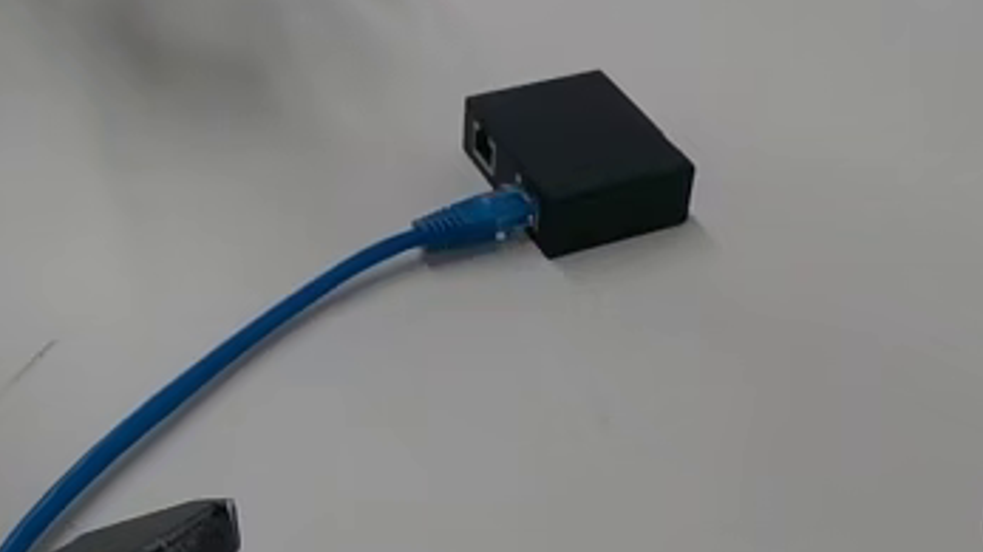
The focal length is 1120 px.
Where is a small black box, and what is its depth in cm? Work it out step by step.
Pixel: (565, 140)
Opposite edges: (490, 183), (665, 136)
Size in pixels = sqrt((665 - 490)**2 + (183 - 136)**2) = 181 px
True size ~ 4.9 cm
Distance from the camera = focal length * true size / size in pixels = 1120 * 4.9 / 181 = 30.3 cm
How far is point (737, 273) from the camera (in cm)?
29.4
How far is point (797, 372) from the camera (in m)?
0.270
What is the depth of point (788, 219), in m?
0.310
